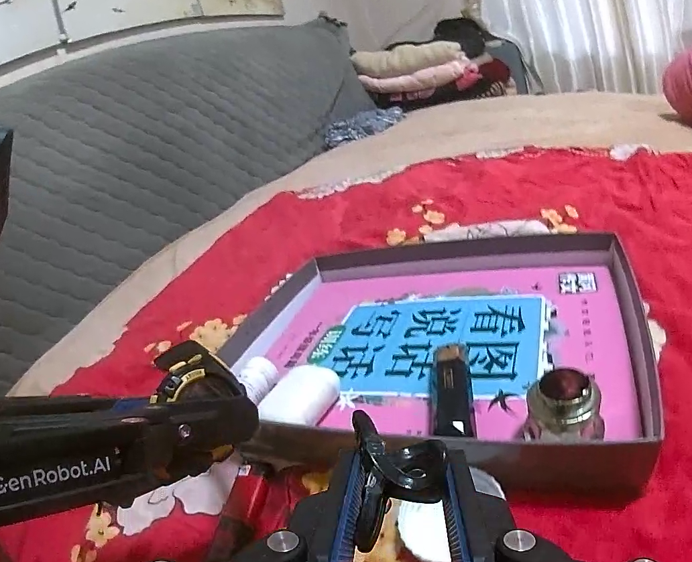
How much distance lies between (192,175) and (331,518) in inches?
41.27

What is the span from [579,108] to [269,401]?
126.9 cm

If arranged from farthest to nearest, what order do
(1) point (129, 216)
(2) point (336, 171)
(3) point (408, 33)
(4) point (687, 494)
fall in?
(3) point (408, 33)
(2) point (336, 171)
(1) point (129, 216)
(4) point (687, 494)

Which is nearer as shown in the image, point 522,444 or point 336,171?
point 522,444

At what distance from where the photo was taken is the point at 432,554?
0.491 feet

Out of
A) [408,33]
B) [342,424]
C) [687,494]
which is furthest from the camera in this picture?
[408,33]

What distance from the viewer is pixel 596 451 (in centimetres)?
13.7

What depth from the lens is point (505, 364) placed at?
0.243 metres

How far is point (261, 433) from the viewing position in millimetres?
232

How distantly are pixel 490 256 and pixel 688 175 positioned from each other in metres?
0.366

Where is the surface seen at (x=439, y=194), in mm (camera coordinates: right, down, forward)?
(121, -118, 537)

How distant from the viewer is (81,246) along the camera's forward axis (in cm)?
72.0

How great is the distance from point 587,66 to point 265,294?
271.0cm

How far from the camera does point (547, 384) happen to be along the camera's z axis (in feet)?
0.562

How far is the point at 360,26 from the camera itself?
2.318m

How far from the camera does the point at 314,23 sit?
1.691 meters

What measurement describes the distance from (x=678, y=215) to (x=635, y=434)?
32.1cm

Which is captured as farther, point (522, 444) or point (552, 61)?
point (552, 61)

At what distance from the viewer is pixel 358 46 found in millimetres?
2269

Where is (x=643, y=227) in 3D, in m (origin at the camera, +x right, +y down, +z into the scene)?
(0.295, -0.068, 0.340)

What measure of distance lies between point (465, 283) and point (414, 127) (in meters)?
1.096

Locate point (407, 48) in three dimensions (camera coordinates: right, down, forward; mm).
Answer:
(248, -1140, 1767)
